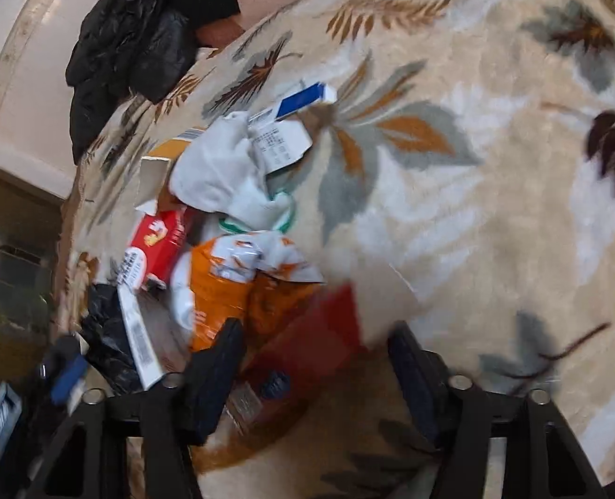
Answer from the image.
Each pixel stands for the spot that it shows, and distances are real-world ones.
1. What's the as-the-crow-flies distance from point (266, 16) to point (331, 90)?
approximately 0.381 m
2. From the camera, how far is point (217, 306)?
approximately 0.137 m
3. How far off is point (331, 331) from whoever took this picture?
approximately 0.140 m
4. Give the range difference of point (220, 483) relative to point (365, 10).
approximately -0.094 m
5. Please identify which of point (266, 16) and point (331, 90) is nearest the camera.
point (331, 90)
